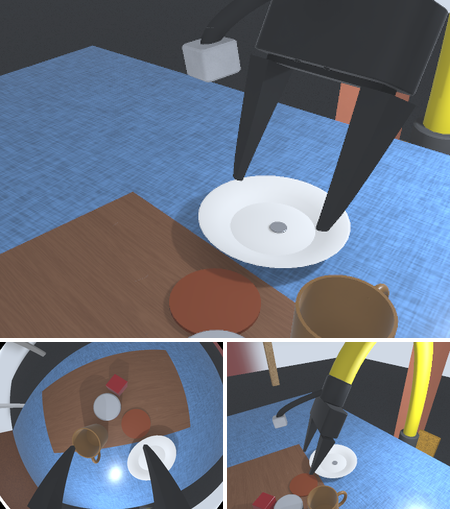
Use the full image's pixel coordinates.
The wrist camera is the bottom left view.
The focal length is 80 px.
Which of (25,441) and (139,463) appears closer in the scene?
(139,463)

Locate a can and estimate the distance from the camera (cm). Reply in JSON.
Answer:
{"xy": [107, 407], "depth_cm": 24.2}

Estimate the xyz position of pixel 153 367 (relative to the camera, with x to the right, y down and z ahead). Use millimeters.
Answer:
(153, -214, 229)

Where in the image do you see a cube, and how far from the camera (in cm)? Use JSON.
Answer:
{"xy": [117, 385], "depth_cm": 21.8}

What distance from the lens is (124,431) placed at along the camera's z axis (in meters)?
0.274

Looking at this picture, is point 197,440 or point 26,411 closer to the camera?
point 197,440

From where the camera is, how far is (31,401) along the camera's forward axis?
351 millimetres

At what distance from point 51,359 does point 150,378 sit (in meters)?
2.084

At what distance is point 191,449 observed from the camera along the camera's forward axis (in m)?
0.237

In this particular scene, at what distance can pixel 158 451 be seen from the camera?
0.262 meters

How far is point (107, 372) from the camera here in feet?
0.856

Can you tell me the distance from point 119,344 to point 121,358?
9.2 centimetres

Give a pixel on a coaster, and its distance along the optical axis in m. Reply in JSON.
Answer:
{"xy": [136, 423], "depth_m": 0.264}

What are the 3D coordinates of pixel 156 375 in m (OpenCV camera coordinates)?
(0.162, -0.180, 0.232)

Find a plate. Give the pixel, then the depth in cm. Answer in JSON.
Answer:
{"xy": [159, 449], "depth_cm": 26.0}

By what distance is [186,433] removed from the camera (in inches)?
9.33

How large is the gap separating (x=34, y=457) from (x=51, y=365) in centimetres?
176.6

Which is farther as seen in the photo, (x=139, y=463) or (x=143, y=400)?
(x=139, y=463)

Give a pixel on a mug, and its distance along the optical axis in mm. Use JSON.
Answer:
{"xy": [90, 441], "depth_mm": 299}

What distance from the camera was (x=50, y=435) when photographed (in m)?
0.341

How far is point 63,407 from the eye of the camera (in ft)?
1.008

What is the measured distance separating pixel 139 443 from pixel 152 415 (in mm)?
105
